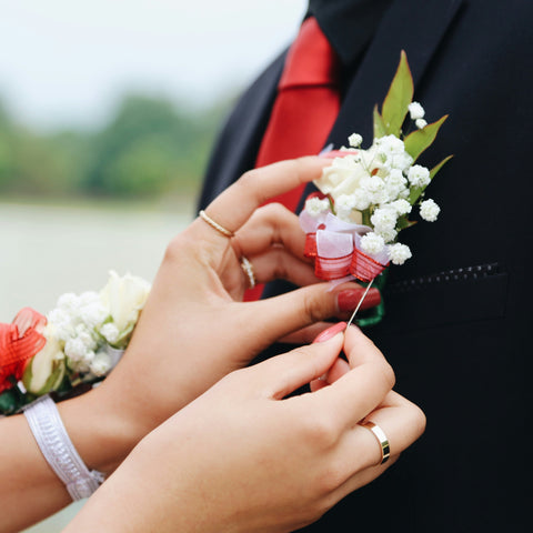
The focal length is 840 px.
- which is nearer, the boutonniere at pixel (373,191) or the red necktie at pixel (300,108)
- the boutonniere
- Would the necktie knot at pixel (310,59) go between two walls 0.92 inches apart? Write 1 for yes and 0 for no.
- 0
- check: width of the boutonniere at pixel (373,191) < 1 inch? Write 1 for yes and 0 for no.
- 0
